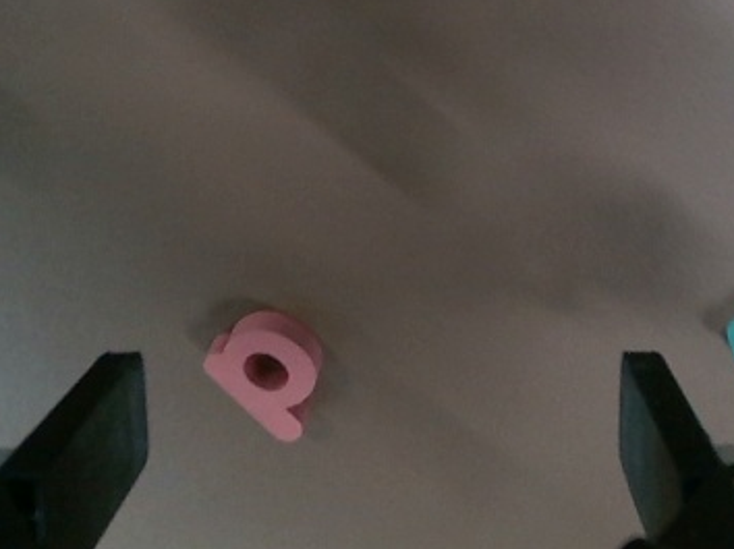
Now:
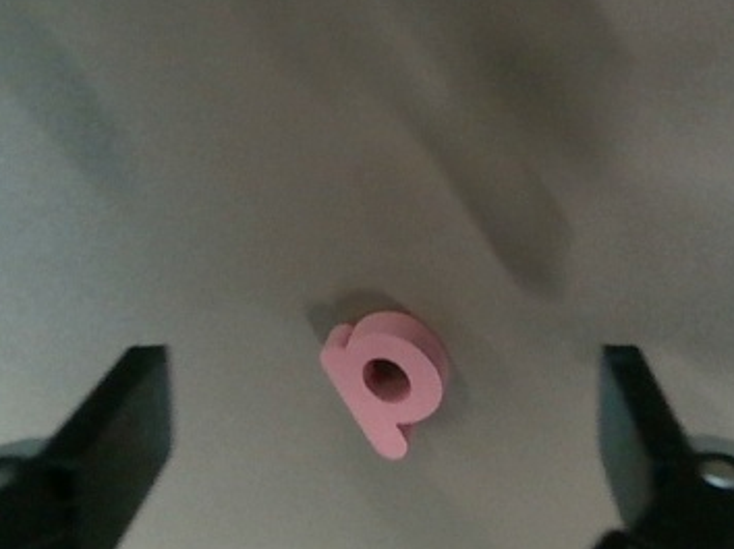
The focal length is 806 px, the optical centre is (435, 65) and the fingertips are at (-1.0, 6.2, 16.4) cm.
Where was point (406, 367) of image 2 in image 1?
[280, 356]
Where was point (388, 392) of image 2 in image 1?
[271, 382]
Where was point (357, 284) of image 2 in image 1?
[228, 294]
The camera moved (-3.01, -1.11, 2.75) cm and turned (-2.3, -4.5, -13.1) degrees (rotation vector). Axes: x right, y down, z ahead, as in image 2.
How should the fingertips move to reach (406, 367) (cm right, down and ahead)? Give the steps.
Same point in image 1: (280, 356)
Lens distortion: small
Corrected for the turn = (280, 356) rotated by (2.3, 4.5, 13.1) degrees = (289, 282)
Parallax in x = 289 - 406 = -117 px
Pixels from centre = 289 - 435 = -146 px
Depth = (focal length × move right - pixels from centre × move ahead) / parallax = (806 × (-3.01) - (-146) × 2.75) / (-117) = (-2426.06 - (-401.5)) / (-117) = -2024.56 / (-117) = 17.3 cm
Right of the camera = (x - centre x) × depth / focal length = (406 - 435) × 17.3 / 806 = -0.6 cm
Down from the camera = (y - centre y) × depth / focal length = (367 - 65) × 17.3 / 806 = 6.5 cm
From the fingertips = (right, down, depth) - fingertips = (-0.6, 6.5, 17.3) - (-1.0, 6.2, 16.4) = (0.4, 0.3, 0.9) cm
Would closing now pinch that exact spot? maybe
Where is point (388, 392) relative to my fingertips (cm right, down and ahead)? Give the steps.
Same point in image 1: (271, 382)
Lens distortion: small
Corrected for the turn = (271, 382) rotated by (2.3, 4.5, 13.1) degrees = (276, 304)
Parallax in x = 276 - 388 = -112 px
Pixels from centre = 276 - 435 = -159 px
Depth = (focal length × move right - pixels from centre × move ahead) / parallax = (806 × (-3.01) - (-159) × 2.75) / (-112) = (-2426.06 - (-437.25)) / (-112) = -1988.81 / (-112) = 17.8 cm
Right of the camera = (x - centre x) × depth / focal length = (388 - 435) × 17.8 / 806 = -1.0 cm
Down from the camera = (y - centre y) × depth / focal length = (392 - 65) × 17.8 / 806 = 7.2 cm
From the fingertips = (right, down, depth) - fingertips = (-1.0, 7.2, 17.8) - (-1.0, 6.2, 16.4) = (0.0, 1.0, 1.4) cm
Would closing now pinch that exact spot? maybe
